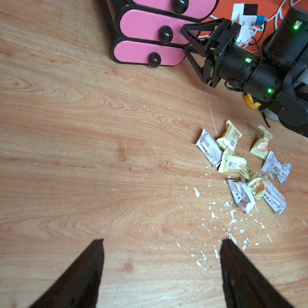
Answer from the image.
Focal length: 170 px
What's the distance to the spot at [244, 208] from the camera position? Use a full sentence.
The camera is separated from the spot at [244, 208] by 34.6 centimetres.
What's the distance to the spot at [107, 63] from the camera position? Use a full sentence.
The camera is separated from the spot at [107, 63] by 37.3 centimetres.
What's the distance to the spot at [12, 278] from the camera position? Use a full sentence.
The camera is separated from the spot at [12, 278] by 20.9 centimetres.
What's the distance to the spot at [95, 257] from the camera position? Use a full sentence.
The camera is separated from the spot at [95, 257] by 8.7 centimetres.
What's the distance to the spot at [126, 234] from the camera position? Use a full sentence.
The camera is separated from the spot at [126, 234] by 27.0 centimetres.
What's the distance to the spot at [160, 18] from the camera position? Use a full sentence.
The camera is separated from the spot at [160, 18] by 31.5 centimetres.
